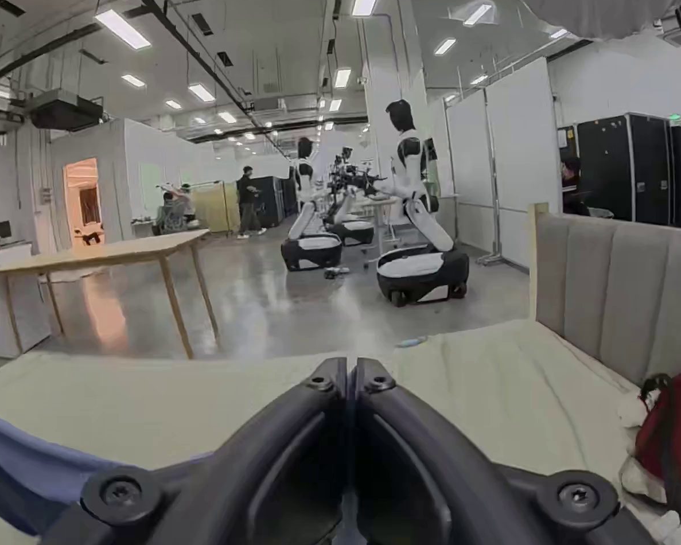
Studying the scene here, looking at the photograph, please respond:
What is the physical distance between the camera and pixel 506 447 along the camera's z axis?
19.32 inches

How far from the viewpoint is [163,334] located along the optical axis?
242.9 centimetres

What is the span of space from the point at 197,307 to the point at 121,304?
1.21 meters

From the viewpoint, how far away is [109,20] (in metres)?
2.42

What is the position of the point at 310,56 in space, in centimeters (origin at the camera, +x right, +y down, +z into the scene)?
(-86.8, -573.5, 737.7)

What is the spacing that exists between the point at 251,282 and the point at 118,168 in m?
4.76

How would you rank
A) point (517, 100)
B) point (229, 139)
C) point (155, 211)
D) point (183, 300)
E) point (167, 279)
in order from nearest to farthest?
point (167, 279) < point (517, 100) < point (183, 300) < point (155, 211) < point (229, 139)

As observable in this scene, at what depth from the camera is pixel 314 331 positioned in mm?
2239

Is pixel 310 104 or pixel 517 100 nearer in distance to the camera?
pixel 517 100

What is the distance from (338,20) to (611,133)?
577.0 centimetres

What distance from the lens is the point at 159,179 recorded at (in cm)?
689.9

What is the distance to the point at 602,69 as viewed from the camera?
4287 mm

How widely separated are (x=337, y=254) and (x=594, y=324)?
319.2 centimetres

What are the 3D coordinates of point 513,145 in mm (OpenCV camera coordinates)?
(1513, -1073, 2417)

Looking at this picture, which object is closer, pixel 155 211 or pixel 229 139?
pixel 155 211

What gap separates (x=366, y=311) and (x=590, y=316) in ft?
6.05

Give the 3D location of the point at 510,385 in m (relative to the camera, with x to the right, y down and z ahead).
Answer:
(0.384, 0.271, 0.659)

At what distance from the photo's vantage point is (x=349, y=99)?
758.0 cm

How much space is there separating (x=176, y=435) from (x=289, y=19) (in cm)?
790.1

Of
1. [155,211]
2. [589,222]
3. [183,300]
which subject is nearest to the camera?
[589,222]

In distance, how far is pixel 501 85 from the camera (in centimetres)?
231.5

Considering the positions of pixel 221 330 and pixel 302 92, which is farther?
pixel 302 92

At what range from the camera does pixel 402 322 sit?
7.175ft
